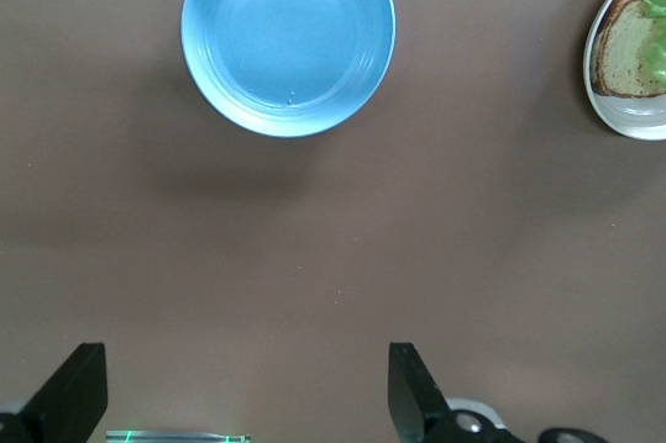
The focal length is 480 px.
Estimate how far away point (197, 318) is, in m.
0.587
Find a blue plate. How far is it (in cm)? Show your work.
Pixel: (290, 24)
Opposite edges: (182, 26), (394, 26)
Size in the image = 394 - 182 = 212 px
Real size ≈ 19.8 cm
Distance = focal length × real size / size in the image = 480 × 19.8 / 212 = 44.8 cm
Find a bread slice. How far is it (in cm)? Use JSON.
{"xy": [619, 74], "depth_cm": 48.1}
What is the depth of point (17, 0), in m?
0.441
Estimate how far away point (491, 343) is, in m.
0.634
